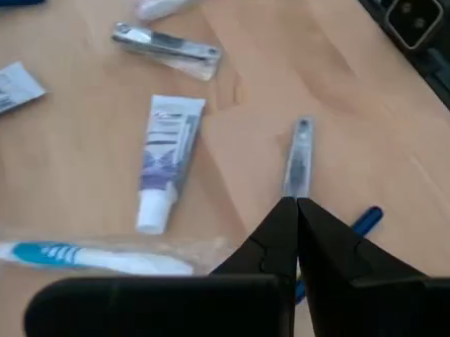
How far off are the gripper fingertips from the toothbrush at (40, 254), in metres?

0.145 metres.

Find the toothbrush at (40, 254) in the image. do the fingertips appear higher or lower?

Higher.

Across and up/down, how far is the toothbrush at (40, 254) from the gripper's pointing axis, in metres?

Left: 0.129 metres, down: 0.050 metres.

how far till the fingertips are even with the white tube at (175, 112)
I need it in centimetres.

12.4 centimetres.

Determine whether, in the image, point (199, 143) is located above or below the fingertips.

Above.

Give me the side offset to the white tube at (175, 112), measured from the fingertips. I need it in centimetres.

Left: 7.3 centimetres.

